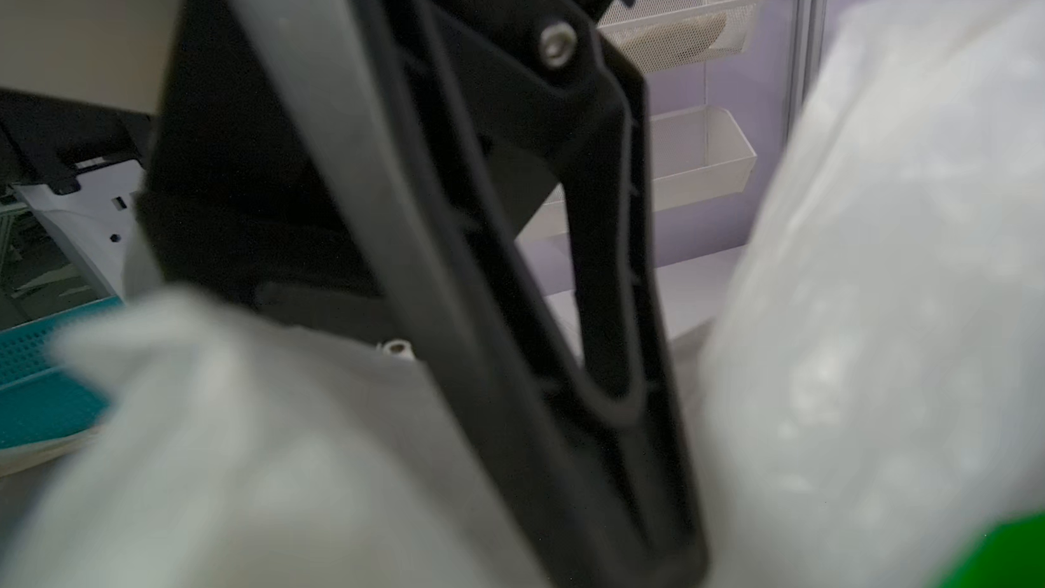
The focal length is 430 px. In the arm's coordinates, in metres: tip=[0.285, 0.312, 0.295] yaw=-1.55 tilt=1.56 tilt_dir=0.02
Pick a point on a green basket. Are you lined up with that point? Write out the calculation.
Green basket: pixel (1026, 567)
Spot straight below the gripper: (562, 512)
Error right in the picture ≈ 0.258 m
Error up in the picture ≈ 0.089 m (measured parallel to the ground, though from here the point appears below the landing spot)
Picture right, in the arm's axes = (cos(yaw), sin(yaw)) = (cos(-1.55), sin(-1.55)) = (0.021, -1.000)
Picture up, in the arm's axes = (-sin(yaw), cos(yaw)) = (1.000, 0.021)
Move = error right · picture right + error up · picture up = 0.258 · (0.021, -1.000) + 0.089 · (1.000, 0.021) = (0.094, -0.256) m
New position = tip + move = (0.285, 0.312) + (0.094, -0.256) = (0.379, 0.056) m
Distance to move = √(0.094² + (-0.256)²) = 0.273 m
Lined up (within 0.02 m)? 0.273 ≥ 0.02, so no
